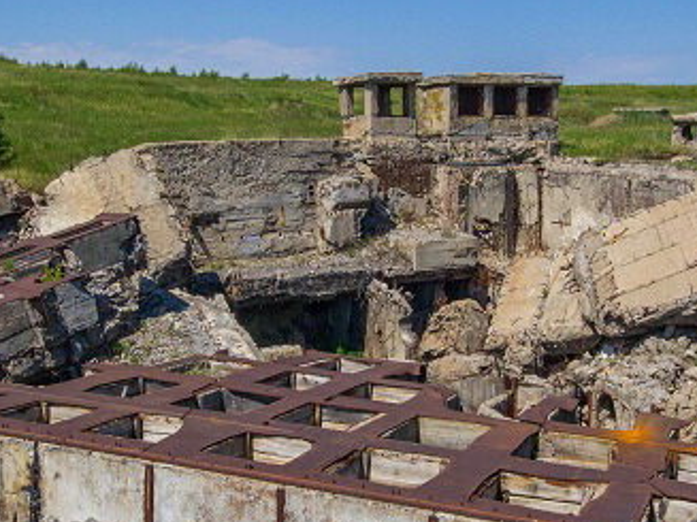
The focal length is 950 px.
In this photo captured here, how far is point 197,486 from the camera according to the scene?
12.5 feet

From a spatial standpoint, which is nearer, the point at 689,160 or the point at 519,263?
the point at 519,263

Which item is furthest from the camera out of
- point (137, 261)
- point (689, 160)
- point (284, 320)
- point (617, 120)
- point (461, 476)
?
point (617, 120)

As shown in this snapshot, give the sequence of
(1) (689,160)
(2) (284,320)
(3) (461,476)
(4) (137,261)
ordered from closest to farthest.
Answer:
(3) (461,476), (4) (137,261), (2) (284,320), (1) (689,160)

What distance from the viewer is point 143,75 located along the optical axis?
32.4 m

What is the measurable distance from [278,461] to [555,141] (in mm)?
10601

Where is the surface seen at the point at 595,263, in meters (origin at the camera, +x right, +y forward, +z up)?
(2.22, 8.39, -0.02)

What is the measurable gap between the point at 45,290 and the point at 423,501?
3474 mm

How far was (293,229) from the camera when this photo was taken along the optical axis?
11727 mm

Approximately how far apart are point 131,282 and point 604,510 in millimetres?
4625

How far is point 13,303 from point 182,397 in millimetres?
1474

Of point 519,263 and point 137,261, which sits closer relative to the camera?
point 137,261

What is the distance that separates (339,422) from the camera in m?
4.86

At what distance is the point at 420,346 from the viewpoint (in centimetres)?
1075

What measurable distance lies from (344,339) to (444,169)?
282 cm

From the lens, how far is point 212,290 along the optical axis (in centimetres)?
994

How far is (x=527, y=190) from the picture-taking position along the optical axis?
11.9 m

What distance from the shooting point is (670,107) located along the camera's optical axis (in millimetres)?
35925

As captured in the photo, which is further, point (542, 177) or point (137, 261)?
point (542, 177)

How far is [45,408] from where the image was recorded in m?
4.83

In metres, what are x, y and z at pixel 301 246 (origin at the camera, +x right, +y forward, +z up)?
(-0.54, 11.56, 0.17)

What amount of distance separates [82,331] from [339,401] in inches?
90.3

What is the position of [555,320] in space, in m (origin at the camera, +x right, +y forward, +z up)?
(1.91, 8.59, -0.55)
